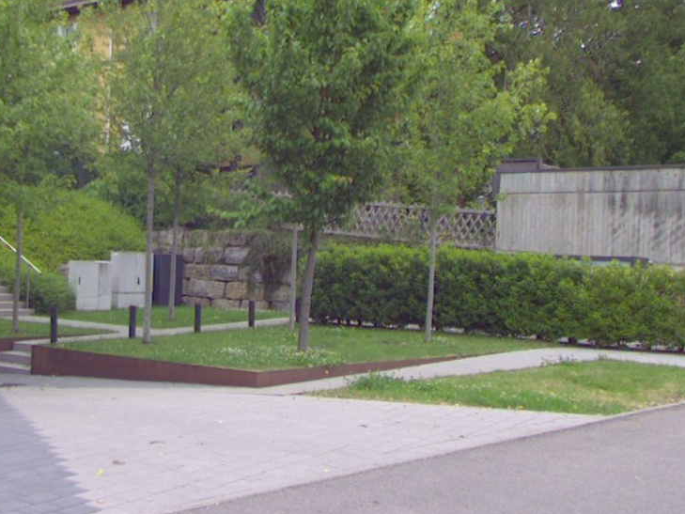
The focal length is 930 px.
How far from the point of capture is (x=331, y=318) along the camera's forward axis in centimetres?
2090

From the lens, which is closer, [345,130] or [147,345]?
[345,130]

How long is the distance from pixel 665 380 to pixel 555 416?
13.0 feet

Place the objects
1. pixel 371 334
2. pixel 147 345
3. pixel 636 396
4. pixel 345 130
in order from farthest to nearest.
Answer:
pixel 371 334 → pixel 147 345 → pixel 345 130 → pixel 636 396

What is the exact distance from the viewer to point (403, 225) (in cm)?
2433

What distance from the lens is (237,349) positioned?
13.4 metres

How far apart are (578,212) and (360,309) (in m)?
5.58

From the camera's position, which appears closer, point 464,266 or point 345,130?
point 345,130

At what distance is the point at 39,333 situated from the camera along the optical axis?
1527 cm

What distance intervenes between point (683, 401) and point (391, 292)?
9537 mm

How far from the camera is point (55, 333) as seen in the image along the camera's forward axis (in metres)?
15.5

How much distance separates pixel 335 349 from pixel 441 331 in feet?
17.6

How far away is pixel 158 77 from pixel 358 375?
5471 millimetres

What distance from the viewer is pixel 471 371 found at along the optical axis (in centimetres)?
1248

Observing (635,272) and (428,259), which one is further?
(428,259)

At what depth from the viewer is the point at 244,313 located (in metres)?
21.1

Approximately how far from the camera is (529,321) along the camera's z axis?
1880 cm

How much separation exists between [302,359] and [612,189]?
1171 centimetres

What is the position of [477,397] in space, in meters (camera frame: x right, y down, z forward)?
(1.31, 1.38, 10.09)

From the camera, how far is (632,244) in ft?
72.0

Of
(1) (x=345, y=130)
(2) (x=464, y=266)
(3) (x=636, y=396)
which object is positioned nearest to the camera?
(3) (x=636, y=396)

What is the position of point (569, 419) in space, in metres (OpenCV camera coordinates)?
(2.00, 1.44, 9.23)

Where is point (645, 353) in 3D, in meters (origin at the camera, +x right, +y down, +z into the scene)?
(4.68, 1.51, 16.48)
